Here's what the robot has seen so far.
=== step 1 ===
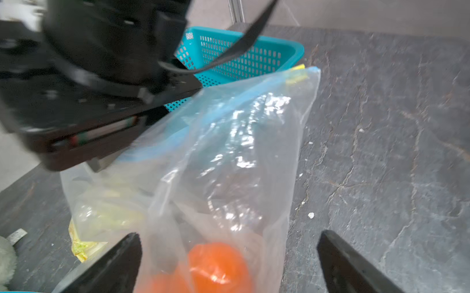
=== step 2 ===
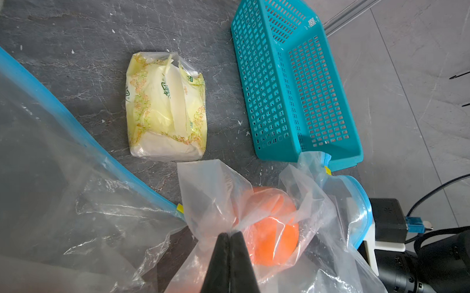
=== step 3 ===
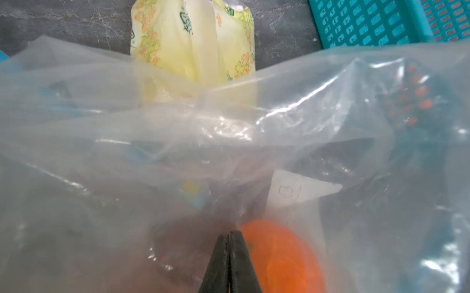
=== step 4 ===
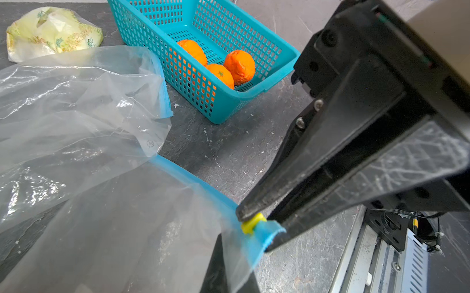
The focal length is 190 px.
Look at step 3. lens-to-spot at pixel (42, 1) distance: 14 cm
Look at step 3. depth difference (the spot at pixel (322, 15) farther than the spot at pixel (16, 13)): 10 cm
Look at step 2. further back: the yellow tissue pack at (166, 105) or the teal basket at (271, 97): the teal basket
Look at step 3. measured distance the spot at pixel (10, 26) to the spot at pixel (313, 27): 30 cm
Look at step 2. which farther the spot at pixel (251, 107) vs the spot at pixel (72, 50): the spot at pixel (251, 107)
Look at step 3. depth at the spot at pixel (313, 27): 26 cm
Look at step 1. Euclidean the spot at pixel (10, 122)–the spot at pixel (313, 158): 31 cm
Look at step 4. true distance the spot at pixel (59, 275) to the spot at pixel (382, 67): 28 cm
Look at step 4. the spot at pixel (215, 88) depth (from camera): 28 cm
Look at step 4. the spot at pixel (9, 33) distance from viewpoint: 27 cm
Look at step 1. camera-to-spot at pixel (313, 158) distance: 30 cm
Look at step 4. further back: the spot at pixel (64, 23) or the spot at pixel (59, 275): the spot at pixel (64, 23)
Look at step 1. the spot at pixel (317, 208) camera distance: 26 cm
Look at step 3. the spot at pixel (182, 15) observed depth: 13 cm
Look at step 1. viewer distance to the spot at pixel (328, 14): 58 cm
